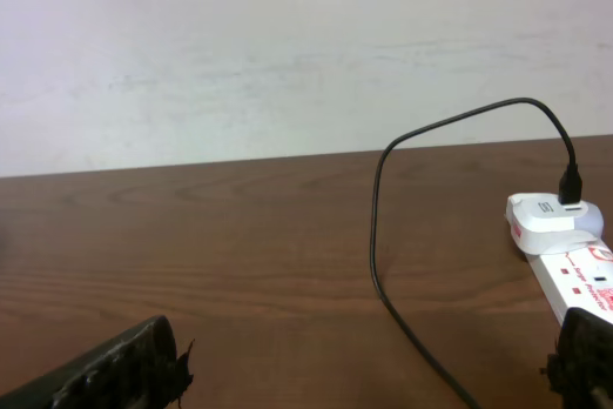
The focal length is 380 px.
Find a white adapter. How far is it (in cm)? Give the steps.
Position in the image: (554, 227)
Edges: (554, 194), (554, 253)
Span in pixels = 253 − 194 = 59 px
True span ≈ 5.2 cm
Distance = focal length × true span / span in pixels = 380 × 5.2 / 59 = 33.5 cm
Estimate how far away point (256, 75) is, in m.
0.574
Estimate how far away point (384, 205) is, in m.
0.458
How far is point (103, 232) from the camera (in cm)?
49.2
